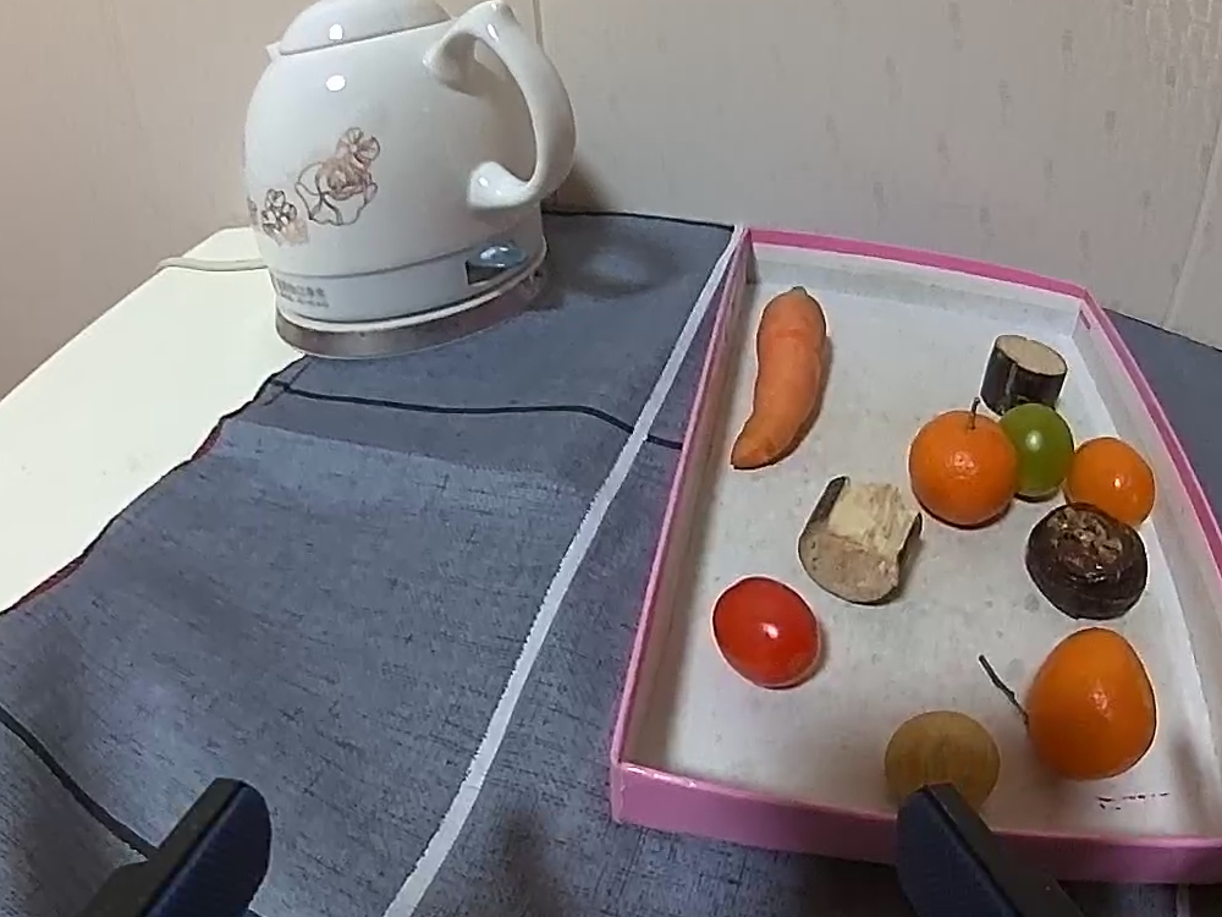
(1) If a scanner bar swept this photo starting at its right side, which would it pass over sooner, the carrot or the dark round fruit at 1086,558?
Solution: the dark round fruit
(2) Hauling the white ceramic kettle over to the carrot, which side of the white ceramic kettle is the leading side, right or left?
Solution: right
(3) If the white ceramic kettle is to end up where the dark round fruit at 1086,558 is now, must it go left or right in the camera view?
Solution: right
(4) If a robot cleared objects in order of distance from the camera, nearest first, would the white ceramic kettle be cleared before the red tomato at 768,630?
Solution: no
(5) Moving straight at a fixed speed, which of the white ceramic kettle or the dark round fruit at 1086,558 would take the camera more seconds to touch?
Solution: the white ceramic kettle
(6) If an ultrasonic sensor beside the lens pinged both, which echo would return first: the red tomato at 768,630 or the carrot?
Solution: the red tomato
